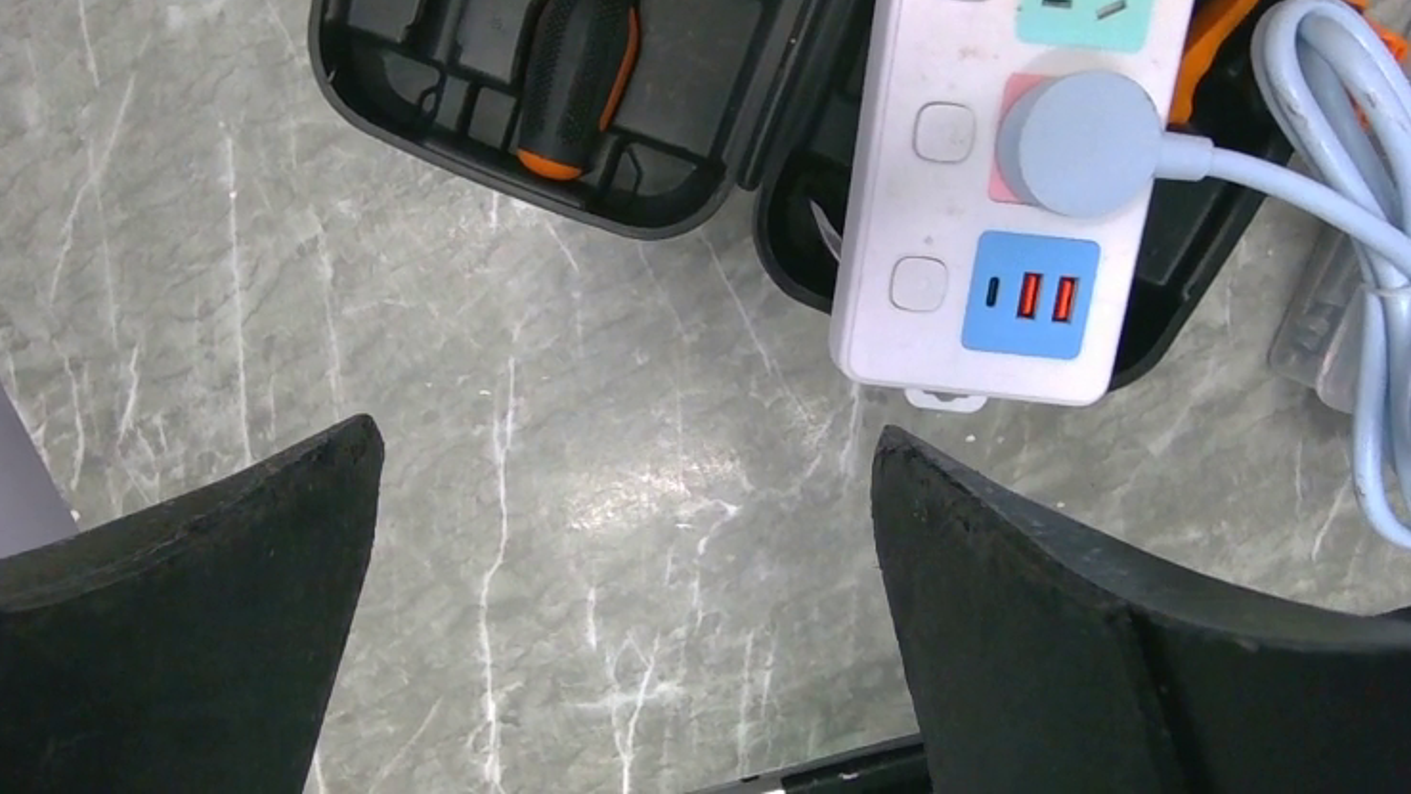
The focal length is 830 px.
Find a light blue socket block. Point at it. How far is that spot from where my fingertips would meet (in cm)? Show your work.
Where the fingertips would meet: pixel (625, 437), depth ≈ 14.9 cm
Light blue socket block: pixel (1014, 253), depth ≈ 22.8 cm
Ahead = object depth − fingertip depth = 22.8 − 14.9 = 7.9 cm
Right of the fingertips ≈ 10.5 cm
Down from the fingertips ≈ -4.1 cm
Distance = √(ahead² + right² + down²) = √(7.9² + 10.5² + (-4.1)²) = 13.8 cm
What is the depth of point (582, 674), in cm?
34.1
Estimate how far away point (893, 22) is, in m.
0.217
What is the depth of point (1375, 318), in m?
0.237
